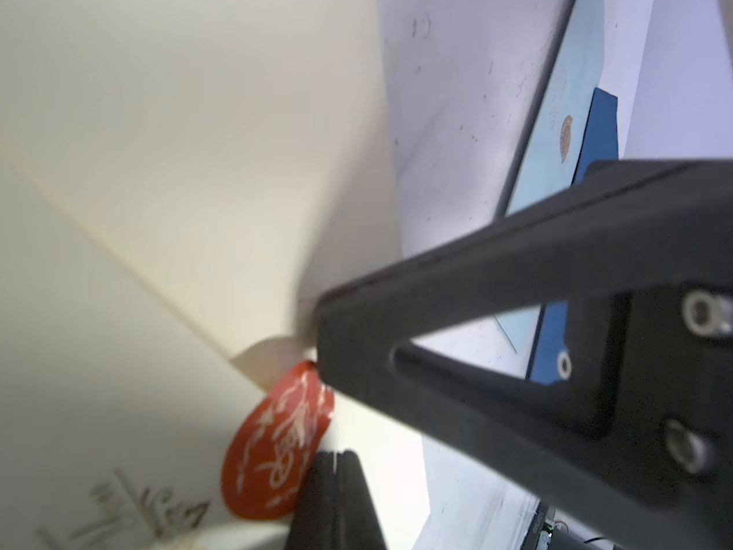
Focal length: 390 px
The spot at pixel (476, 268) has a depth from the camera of 0.069 m.
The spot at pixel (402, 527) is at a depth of 0.153 m.
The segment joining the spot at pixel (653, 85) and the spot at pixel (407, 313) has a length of 0.669 m.
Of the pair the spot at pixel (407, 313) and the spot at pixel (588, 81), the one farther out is the spot at pixel (588, 81).
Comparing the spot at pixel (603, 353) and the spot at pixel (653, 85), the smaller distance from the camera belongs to the spot at pixel (603, 353).
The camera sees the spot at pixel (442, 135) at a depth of 0.119 m.
